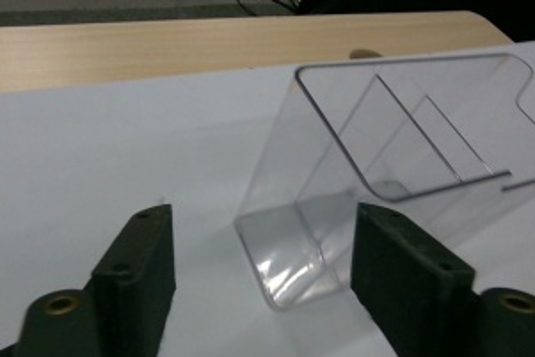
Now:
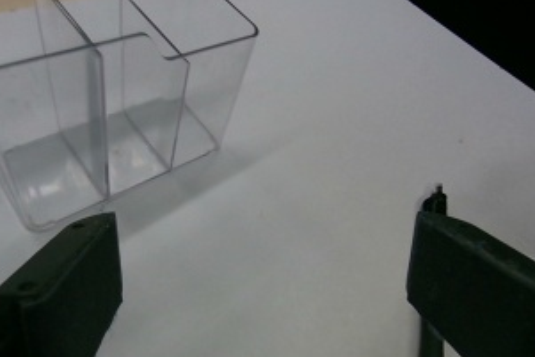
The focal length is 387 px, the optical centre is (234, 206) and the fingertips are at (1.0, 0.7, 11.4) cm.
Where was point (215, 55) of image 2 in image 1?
[532, 188]
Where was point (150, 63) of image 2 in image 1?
[488, 195]
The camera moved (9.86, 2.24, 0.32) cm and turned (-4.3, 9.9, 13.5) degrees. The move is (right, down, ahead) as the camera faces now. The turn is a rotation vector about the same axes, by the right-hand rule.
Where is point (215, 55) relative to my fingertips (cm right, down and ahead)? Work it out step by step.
In image 1: (532, 188)
Lens distortion: small
Corrected for the turn = (532, 188) rotated by (4.3, -9.9, -13.5) degrees = (426, 107)
Parallax in x = 426 - 215 = 211 px
Pixels from centre = 426 - 234 = 192 px
Depth = (focal length × move right - pixels from centre × move ahead) / parallax = (387 × 9.86 - 192 × 0.32) / 211 = (3815.82 - 61.44) / 211 = 3754.38 / 211 = 17.8 cm
Right of the camera = (x - centre x) × depth / focal length = (215 - 234) × 17.8 / 387 = -0.9 cm
Down from the camera = (y - centre y) × depth / focal length = (55 - 206) × 17.8 / 387 = -6.9 cm
Offset = (right, down, depth) - fingertips = (-0.9, -6.9, 17.8) - (1.0, 0.7, 11.4) = (-1.9, -7.6, 6.4) cm
Between the fingers? no
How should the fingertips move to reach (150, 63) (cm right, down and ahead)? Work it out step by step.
In image 1: (488, 195)
Lens distortion: small
Corrected for the turn = (488, 195) rotated by (4.3, -9.9, -13.5) degrees = (392, 121)
Parallax in x = 392 - 150 = 242 px
Pixels from centre = 392 - 234 = 158 px
Depth = (focal length × move right - pixels from centre × move ahead) / parallax = (387 × 9.86 - 158 × 0.32) / 242 = (3815.82 - 50.56) / 242 = 3765.26 / 242 = 15.6 cm
Right of the camera = (x - centre x) × depth / focal length = (150 - 234) × 15.6 / 387 = -3.4 cm
Down from the camera = (y - centre y) × depth / focal length = (63 - 206) × 15.6 / 387 = -5.8 cm
Offset = (right, down, depth) - fingertips = (-3.4, -5.8, 15.6) - (1.0, 0.7, 11.4) = (-4.4, -6.5, 4.2) cm
Between the fingers? no
